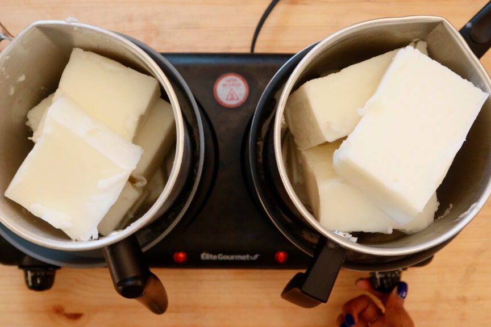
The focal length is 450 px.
Tell me how far into the scene the white wax block @ <408, 134> sits, measured from the camera. Report lengths in centimetres. -> 35 cm
Can you tell how far the black control knob @ <37, 273> is from the camera? Report lengths in centimetres. -> 49 cm
need distance the white wax block @ <408, 134> to the black control knob @ <37, 273>
Report lengths in centimetres. -> 40 cm
